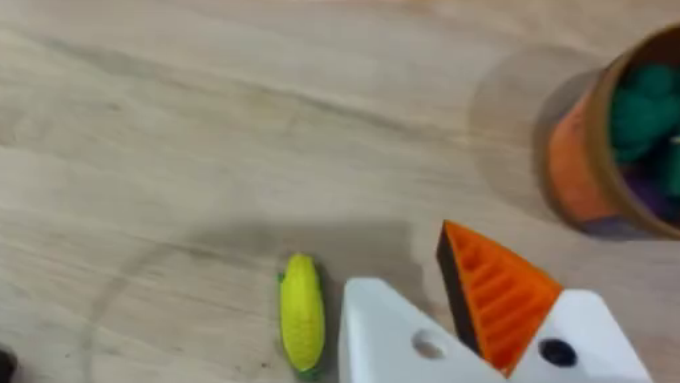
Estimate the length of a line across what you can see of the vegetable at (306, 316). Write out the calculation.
Actual span ≈ 3.4 cm
Opposite edges: (279, 317), (325, 316)
Span in pixels = √((325 − 279)² + (317 − 316)²) = 46 px
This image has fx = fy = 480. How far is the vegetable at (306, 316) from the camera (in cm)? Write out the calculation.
Depth = focal length × actual span ÷ span in pixels = 480 × 3.4 ÷ 46 = 35.5 cm
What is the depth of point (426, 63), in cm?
41.6
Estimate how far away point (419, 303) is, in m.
0.385
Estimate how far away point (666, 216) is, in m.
0.357
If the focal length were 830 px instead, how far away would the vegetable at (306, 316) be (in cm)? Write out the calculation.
Depth = focal length × actual span ÷ span in pixels = 830 × 3.4 ÷ 46 = 61.3 cm
